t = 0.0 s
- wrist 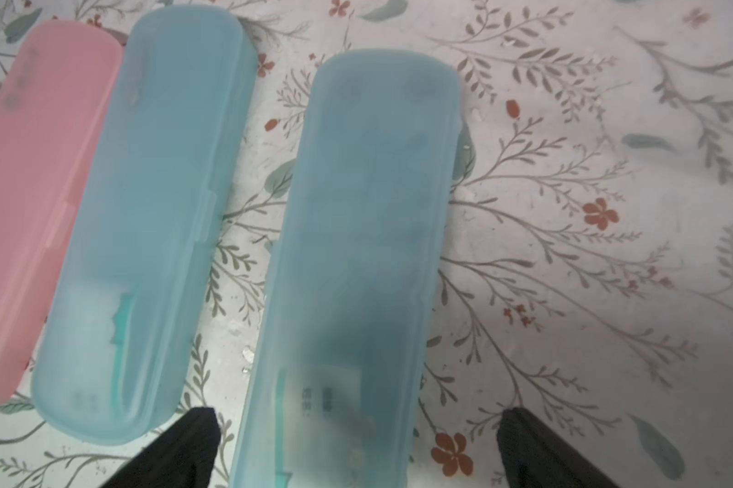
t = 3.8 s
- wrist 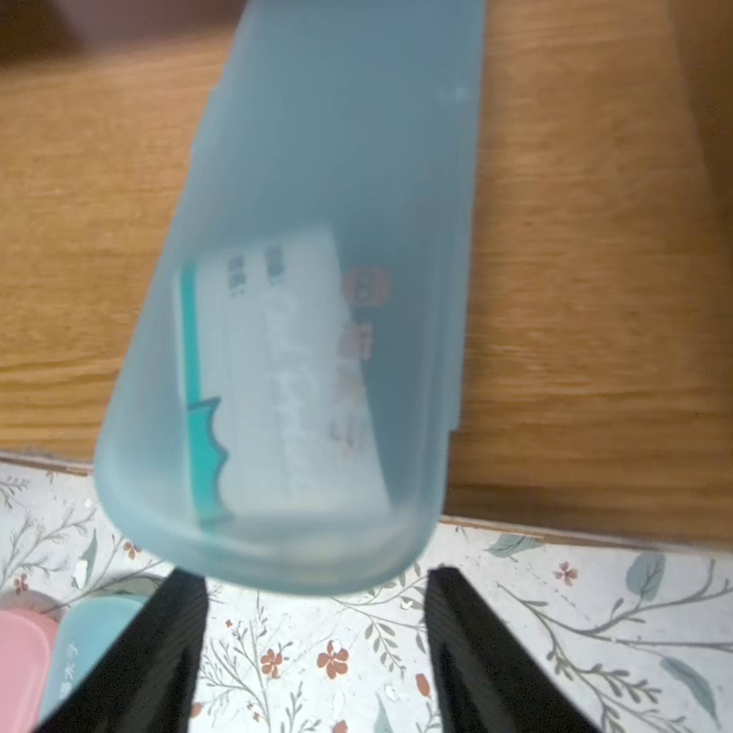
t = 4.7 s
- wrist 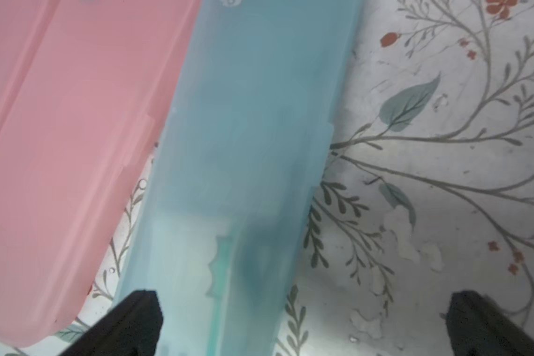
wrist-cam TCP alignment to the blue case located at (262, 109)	left: 1.9 centimeters / up: 3.4 centimeters
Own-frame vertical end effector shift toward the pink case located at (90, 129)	up
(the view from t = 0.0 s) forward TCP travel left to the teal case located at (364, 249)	7.6 centimeters
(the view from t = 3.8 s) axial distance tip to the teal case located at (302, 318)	2.0 centimeters
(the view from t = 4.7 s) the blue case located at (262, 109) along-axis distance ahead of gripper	6.8 centimeters
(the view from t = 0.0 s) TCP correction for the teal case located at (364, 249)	right: 0.3 centimeters / up: 2.1 centimeters
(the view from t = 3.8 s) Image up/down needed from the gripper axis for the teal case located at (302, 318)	up
